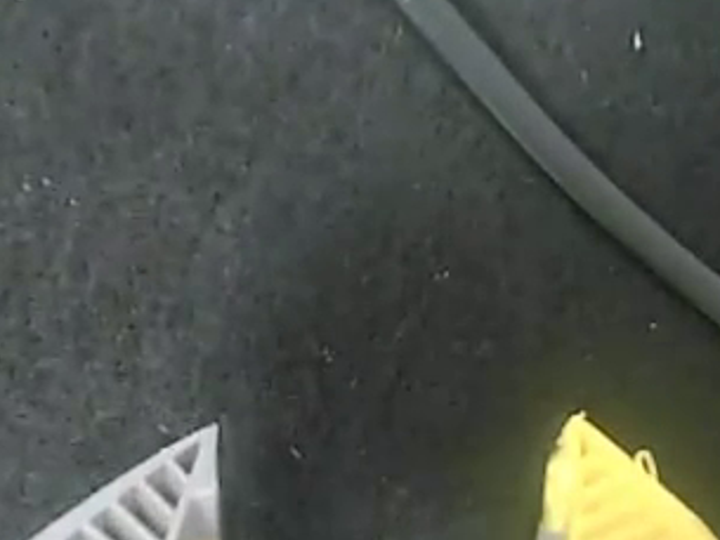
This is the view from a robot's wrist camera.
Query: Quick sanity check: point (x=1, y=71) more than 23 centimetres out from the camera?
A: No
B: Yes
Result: A
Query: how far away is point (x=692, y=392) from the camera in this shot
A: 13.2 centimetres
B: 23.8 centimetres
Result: A
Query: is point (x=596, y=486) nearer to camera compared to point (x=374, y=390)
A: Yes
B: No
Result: A
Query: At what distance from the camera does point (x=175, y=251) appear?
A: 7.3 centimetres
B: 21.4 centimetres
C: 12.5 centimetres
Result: C
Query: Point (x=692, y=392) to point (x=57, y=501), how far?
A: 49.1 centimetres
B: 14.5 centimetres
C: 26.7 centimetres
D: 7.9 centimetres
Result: D
